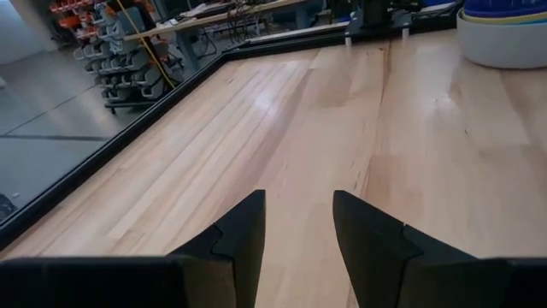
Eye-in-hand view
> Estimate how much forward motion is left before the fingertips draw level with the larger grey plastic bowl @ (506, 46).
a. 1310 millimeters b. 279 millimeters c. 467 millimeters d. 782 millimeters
b. 279 millimeters
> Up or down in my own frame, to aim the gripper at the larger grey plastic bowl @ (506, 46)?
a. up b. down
a. up
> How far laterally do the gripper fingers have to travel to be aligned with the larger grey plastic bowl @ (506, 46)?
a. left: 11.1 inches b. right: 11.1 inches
b. right: 11.1 inches
